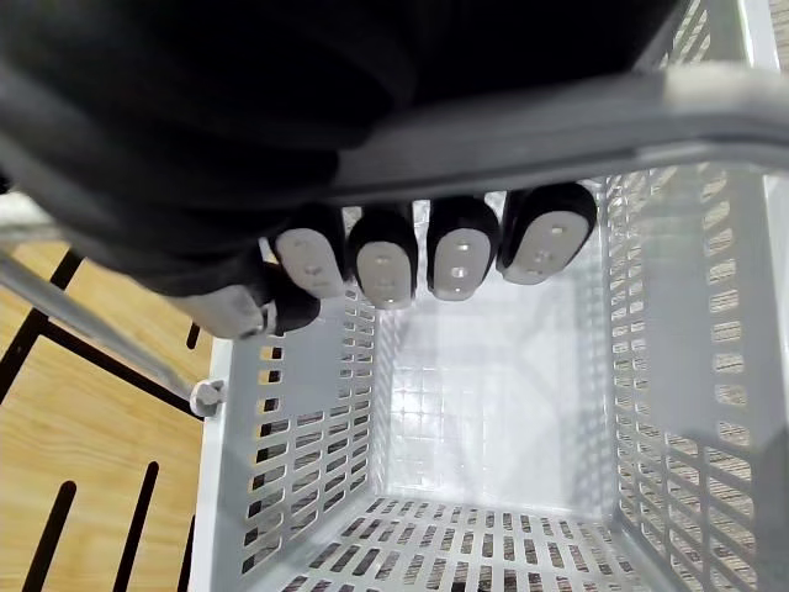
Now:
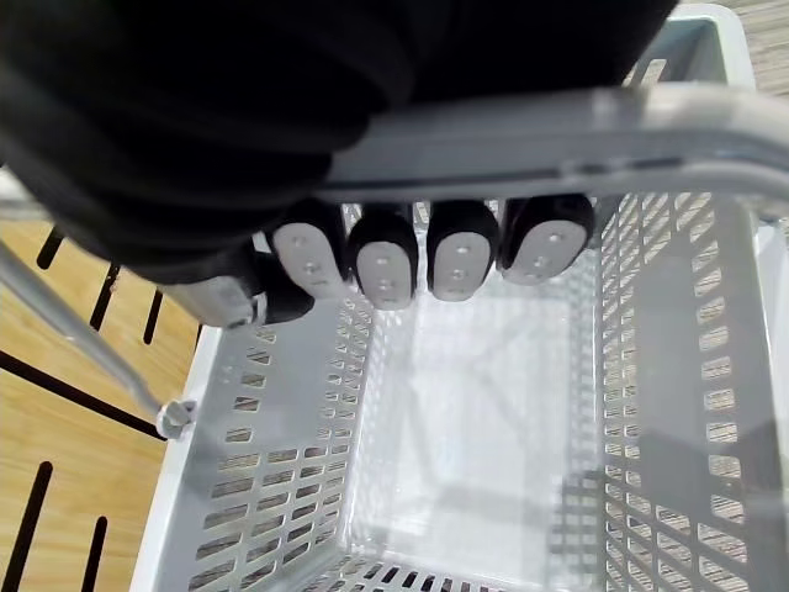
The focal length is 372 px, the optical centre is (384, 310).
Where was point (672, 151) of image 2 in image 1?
on the gripper
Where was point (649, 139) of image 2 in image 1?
on the gripper
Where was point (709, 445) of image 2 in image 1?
out of view
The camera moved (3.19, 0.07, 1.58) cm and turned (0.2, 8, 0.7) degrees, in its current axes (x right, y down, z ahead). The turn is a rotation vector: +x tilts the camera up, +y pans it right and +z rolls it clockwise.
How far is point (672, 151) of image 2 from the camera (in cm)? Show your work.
In image 1: it moves with the camera, so can't triangulate
Estimated depth ≈ 5.5 cm
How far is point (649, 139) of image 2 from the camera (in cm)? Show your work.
In image 1: it moves with the camera, so can't triangulate
Estimated depth ≈ 5.4 cm
